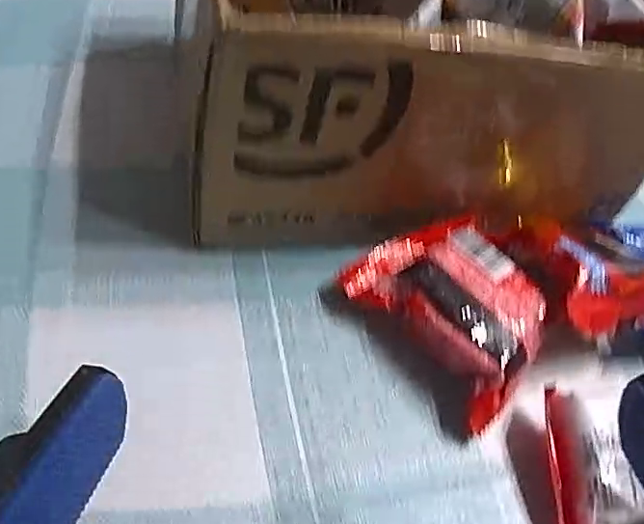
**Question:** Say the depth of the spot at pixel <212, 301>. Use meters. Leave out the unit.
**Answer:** 0.246

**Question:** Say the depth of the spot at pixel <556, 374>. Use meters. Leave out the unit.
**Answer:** 0.255

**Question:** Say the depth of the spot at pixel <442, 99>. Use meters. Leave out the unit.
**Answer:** 0.227

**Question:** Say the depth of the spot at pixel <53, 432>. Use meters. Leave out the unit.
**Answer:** 0.084

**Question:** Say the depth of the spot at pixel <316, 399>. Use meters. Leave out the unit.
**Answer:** 0.227

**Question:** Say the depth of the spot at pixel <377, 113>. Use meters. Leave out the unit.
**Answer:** 0.227

